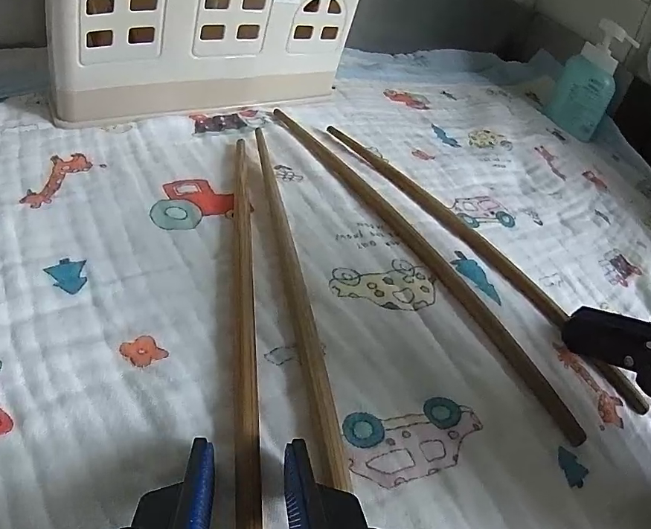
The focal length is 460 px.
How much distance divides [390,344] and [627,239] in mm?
284

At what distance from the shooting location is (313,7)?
0.831ft

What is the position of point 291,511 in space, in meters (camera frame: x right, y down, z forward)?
(-0.007, 0.060, 0.101)

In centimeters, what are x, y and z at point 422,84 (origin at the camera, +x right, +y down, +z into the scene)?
(9.7, -17.4, 41.2)

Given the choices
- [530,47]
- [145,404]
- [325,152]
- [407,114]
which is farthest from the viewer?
[530,47]

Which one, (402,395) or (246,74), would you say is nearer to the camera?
(402,395)

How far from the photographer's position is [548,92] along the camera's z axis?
0.539m

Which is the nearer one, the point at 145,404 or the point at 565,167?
the point at 145,404

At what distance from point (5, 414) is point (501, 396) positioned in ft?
0.574

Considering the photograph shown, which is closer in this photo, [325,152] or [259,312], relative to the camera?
[259,312]

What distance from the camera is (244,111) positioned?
0.878 feet

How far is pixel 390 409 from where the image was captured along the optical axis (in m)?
0.147

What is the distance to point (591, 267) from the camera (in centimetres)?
26.5

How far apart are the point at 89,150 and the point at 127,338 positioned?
0.121 m

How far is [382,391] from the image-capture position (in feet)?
0.498

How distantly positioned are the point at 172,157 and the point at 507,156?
0.255 meters

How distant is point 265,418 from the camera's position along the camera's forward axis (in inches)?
5.23

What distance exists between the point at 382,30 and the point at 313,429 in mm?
443

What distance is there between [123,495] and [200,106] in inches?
8.74

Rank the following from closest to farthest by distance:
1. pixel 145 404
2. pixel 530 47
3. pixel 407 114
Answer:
pixel 145 404
pixel 407 114
pixel 530 47

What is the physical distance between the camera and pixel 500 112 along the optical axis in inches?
16.58

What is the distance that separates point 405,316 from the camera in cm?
18.0

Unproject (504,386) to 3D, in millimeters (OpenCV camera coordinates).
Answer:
(73, 46, 169)
